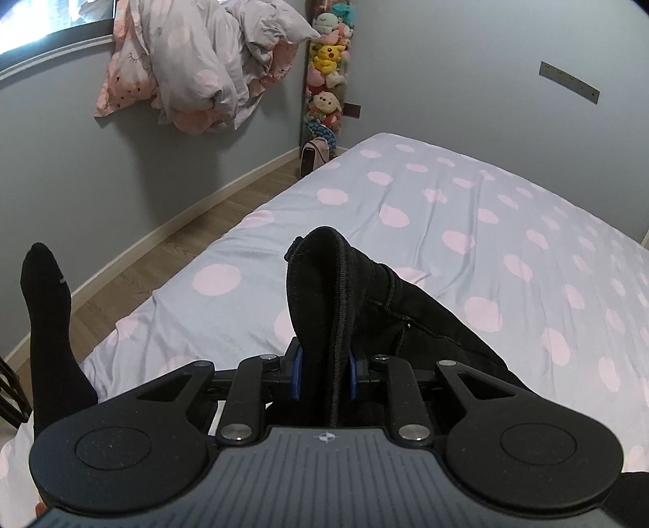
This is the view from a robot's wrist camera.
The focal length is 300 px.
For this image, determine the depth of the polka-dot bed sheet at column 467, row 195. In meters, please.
It's 0.703 m away.
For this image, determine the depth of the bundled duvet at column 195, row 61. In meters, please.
It's 0.642 m away.
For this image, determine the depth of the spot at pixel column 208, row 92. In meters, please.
It's 0.700 m away.
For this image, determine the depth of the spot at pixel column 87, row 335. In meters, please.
It's 0.808 m away.
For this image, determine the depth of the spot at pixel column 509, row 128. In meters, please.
It's 1.388 m away.
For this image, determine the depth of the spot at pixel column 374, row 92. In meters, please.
It's 1.653 m away.
